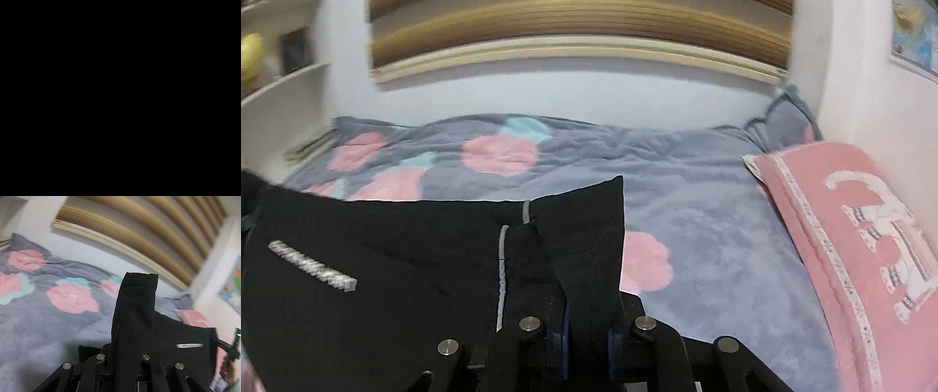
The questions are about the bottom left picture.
<question>please estimate depth for pixel [194, 268]
Use centimetres.</question>
<answer>Approximately 96.0 centimeters</answer>
<question>please estimate depth for pixel [142, 254]
Use centimetres.</question>
<answer>Approximately 79.3 centimeters</answer>
<question>please estimate depth for pixel [62, 373]
Use centimetres.</question>
<answer>Approximately 5.1 centimeters</answer>
<question>please estimate depth for pixel [110, 227]
Use centimetres.</question>
<answer>Approximately 64.4 centimeters</answer>
<question>please estimate depth for pixel [33, 285]
Use centimetres.</question>
<answer>Approximately 35.9 centimeters</answer>
<question>please estimate depth for pixel [79, 247]
Use centimetres.</question>
<answer>Approximately 69.0 centimeters</answer>
